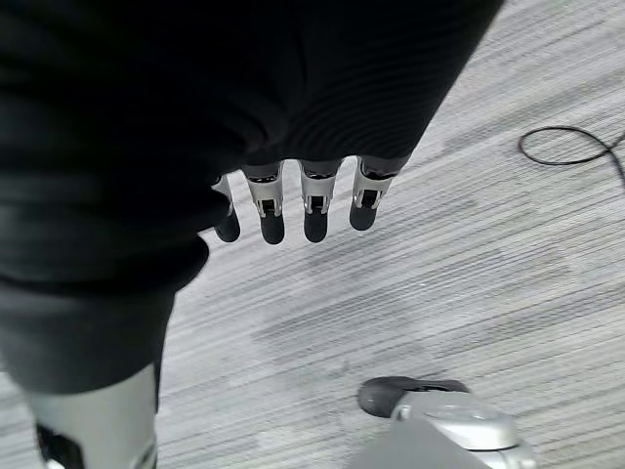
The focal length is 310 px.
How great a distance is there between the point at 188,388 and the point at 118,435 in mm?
739

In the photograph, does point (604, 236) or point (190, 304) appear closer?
point (604, 236)

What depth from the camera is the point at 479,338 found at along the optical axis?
1.766 feet

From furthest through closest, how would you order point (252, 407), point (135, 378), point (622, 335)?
point (252, 407), point (622, 335), point (135, 378)

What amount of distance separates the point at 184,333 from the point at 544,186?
803 mm

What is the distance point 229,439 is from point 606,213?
2.677ft

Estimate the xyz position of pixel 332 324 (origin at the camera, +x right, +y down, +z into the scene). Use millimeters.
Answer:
(70, 152, 616)

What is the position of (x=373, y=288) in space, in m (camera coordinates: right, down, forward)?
(0.148, 0.077, 0.598)

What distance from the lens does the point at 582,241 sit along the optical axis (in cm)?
51.7

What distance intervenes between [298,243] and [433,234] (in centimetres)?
27.0

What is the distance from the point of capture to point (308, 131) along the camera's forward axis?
3.40 inches

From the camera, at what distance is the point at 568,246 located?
0.521m

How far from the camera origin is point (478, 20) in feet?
0.198

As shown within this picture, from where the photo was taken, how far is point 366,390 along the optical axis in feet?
1.869

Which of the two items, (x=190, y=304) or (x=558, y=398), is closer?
(x=558, y=398)

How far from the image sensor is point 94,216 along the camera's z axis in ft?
0.151

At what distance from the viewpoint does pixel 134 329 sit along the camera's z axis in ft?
0.187

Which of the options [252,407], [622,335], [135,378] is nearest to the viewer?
[135,378]

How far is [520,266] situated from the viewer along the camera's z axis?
0.536 metres

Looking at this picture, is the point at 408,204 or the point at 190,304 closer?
the point at 408,204

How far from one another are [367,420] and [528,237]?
433mm

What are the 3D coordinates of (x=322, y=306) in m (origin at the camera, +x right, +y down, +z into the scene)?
(0.052, 0.117, 0.629)

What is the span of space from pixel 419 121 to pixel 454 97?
0.646 metres
